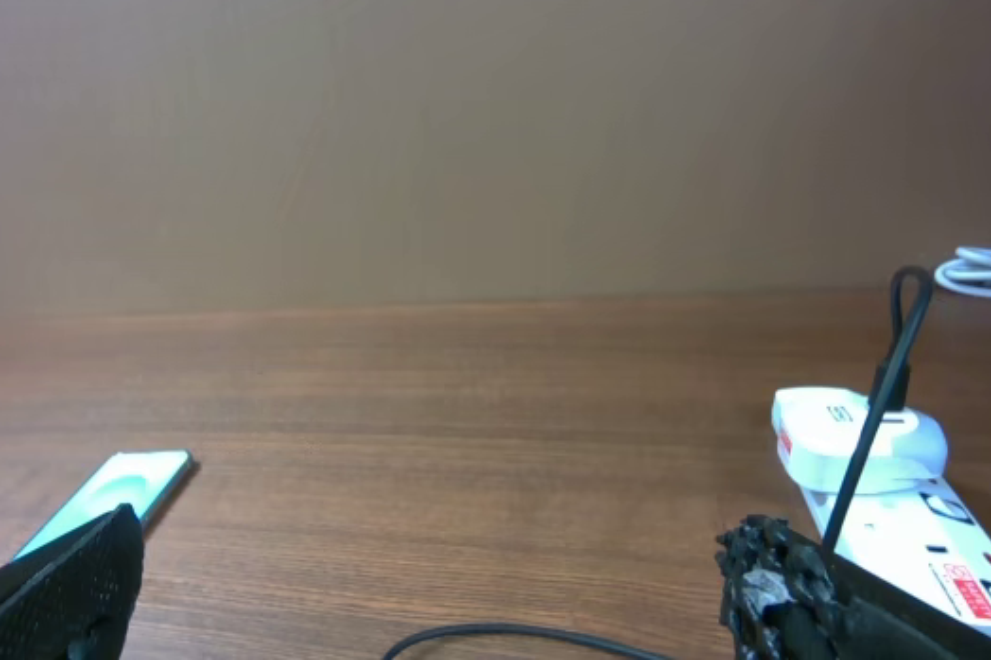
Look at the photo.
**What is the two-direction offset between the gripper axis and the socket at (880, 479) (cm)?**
right by 21.5 centimeters and down by 12.5 centimeters

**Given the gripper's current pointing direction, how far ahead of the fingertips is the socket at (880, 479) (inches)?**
6.6 inches

